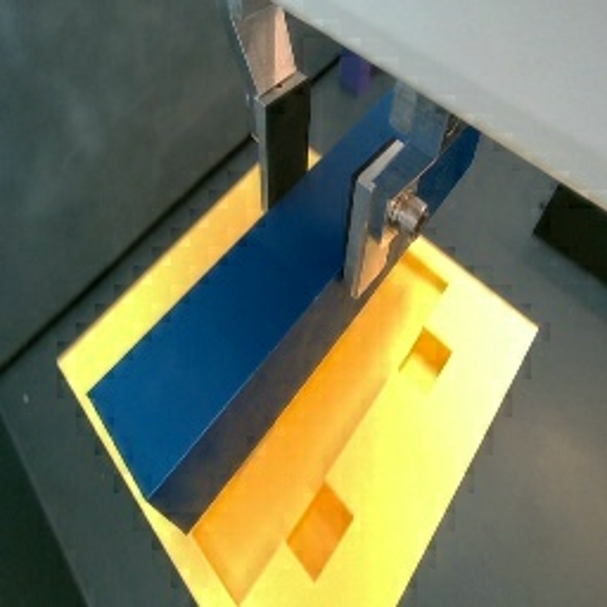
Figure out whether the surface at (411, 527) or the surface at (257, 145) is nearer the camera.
the surface at (411, 527)
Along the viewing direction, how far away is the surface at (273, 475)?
221 mm
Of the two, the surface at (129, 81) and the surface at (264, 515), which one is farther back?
the surface at (129, 81)
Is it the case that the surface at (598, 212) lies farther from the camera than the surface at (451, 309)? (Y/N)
Y
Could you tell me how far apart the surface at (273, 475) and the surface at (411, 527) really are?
80 mm
